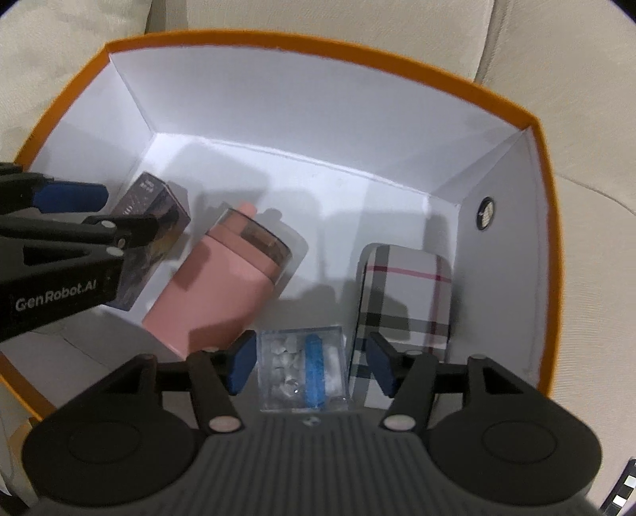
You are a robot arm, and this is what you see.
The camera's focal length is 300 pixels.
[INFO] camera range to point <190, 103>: 18.3 centimetres.
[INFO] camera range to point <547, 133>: 24.2 centimetres.
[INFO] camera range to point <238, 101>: 17.5 centimetres.
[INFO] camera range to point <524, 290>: 12.0 centimetres.
